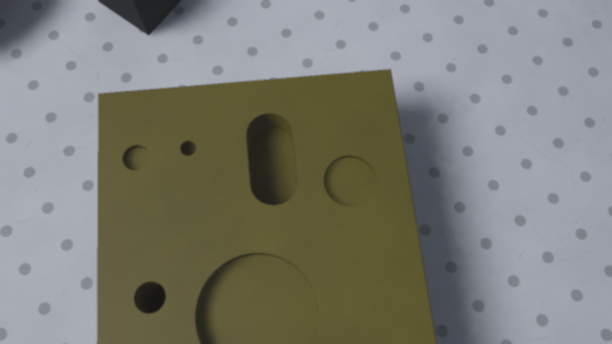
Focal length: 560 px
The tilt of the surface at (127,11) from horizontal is 90 degrees.
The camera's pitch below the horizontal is 73 degrees.
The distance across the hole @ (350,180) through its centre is 2 centimeters.
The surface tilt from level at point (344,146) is 0 degrees.
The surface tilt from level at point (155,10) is 90 degrees.
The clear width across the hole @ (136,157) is 1 centimeter.
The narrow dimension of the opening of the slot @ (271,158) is 2 centimeters.
